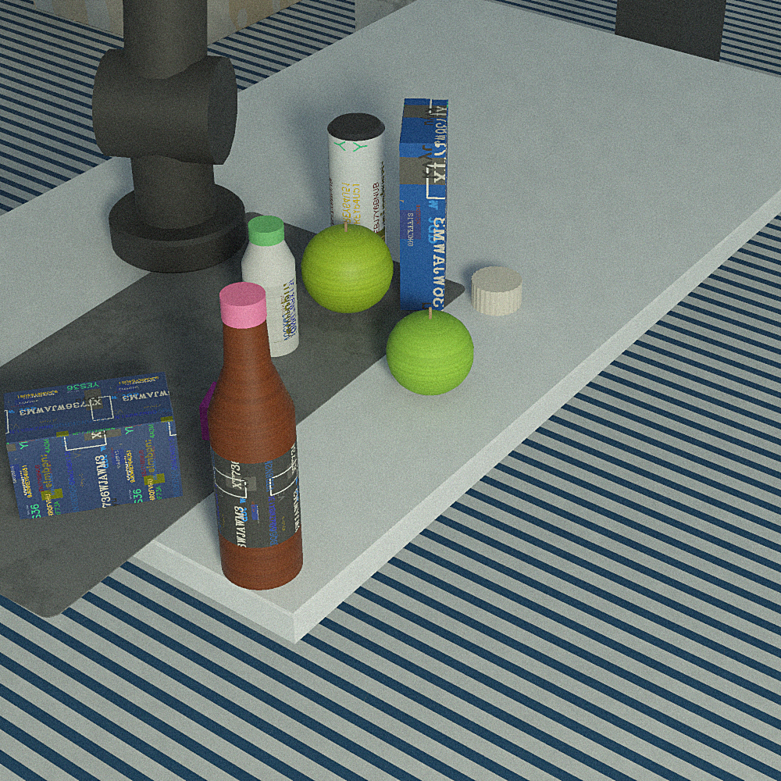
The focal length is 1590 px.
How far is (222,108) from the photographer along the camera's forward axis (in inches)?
57.45

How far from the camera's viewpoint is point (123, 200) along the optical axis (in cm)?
154.9

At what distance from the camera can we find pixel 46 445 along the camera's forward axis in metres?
1.173

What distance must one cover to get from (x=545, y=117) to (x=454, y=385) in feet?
1.840

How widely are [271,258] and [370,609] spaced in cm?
79.5

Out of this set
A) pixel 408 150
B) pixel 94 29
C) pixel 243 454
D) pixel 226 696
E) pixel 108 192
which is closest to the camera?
pixel 243 454

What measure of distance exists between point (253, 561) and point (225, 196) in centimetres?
53.2

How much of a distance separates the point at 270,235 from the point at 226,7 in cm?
231.1

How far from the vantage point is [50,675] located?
193.4cm

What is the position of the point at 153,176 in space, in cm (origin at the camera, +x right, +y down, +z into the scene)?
(-22.0, -19.8, 147.3)

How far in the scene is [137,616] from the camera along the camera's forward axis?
6.620 ft

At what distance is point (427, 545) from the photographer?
2.125m

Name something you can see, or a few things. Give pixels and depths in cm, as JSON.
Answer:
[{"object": "box", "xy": [92, 445], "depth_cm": 118.2}, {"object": "bottle", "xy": [276, 279], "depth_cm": 134.2}]

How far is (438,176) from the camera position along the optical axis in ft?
4.478

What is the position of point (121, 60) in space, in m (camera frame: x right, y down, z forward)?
(-0.243, -0.299, 1.439)

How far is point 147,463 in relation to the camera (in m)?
1.203

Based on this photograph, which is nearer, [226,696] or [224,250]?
[224,250]

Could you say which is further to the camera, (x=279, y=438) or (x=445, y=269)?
(x=445, y=269)
